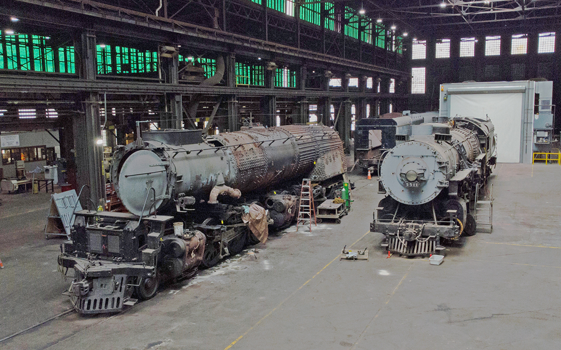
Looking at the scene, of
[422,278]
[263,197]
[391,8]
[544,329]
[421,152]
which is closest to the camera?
[544,329]

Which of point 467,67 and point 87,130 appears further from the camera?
point 467,67

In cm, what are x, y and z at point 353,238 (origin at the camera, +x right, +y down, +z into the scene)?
(199, 173, 1255)

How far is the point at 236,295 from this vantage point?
858 cm

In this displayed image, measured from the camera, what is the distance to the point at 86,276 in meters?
7.89

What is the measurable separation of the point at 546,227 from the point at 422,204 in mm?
4114

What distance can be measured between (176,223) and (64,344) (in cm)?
310

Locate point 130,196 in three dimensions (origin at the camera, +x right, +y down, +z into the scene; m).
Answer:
(-3.10, 0.45, 9.45)

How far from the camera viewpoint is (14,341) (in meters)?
6.92

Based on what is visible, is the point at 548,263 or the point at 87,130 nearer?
the point at 548,263

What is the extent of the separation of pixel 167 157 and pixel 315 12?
27273 millimetres

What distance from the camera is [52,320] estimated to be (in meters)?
7.70

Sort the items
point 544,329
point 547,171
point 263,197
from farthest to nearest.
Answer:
point 547,171, point 263,197, point 544,329

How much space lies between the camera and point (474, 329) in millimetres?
6948

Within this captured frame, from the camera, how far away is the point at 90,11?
13.6m

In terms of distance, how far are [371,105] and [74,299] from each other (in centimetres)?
3683

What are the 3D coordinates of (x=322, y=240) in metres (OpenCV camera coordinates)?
(1.12, 1.76, 12.37)

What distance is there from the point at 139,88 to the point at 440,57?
41.9m

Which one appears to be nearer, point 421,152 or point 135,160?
point 135,160

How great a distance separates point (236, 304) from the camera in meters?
8.12

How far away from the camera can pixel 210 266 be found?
1028cm

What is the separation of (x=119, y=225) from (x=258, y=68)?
26394 mm

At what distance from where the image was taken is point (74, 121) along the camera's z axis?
14.4 meters
